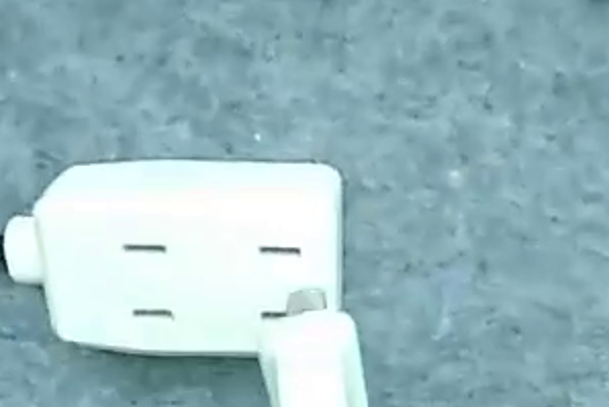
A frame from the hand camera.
How long do you think the white outlet block at pixel [182, 252] is?
Approximately 5.6 cm.
What does the white outlet block at pixel [182, 252] measure across?
That'd be about 3.2 cm.
What's the straight distance from the white outlet block at pixel [182, 252] over to the white two-prong plug at pixel [315, 381]?
~3.1 cm
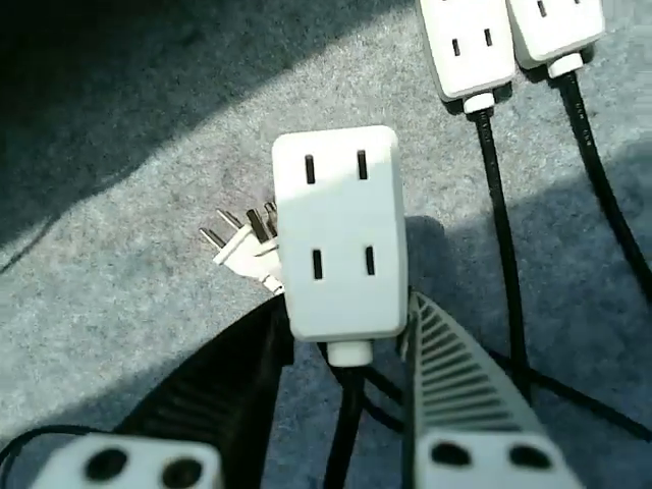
How long do you think the outlet block at pixel [338, 234] is?
Approximately 5.4 cm.
What does the outlet block at pixel [338, 234] measure across?
That'd be about 3.2 cm.
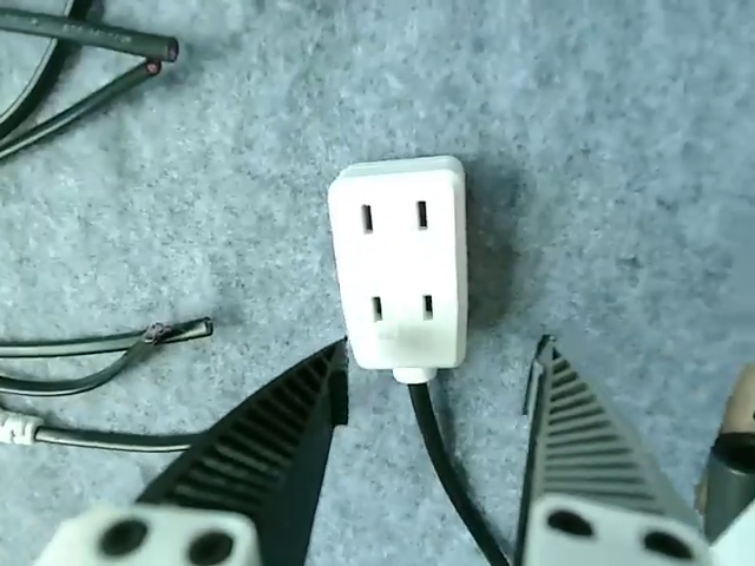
How long do you think the white outlet at pixel [398, 265] is?
Approximately 5.7 cm.
What does the white outlet at pixel [398, 265] measure across?
That'd be about 3.0 cm.
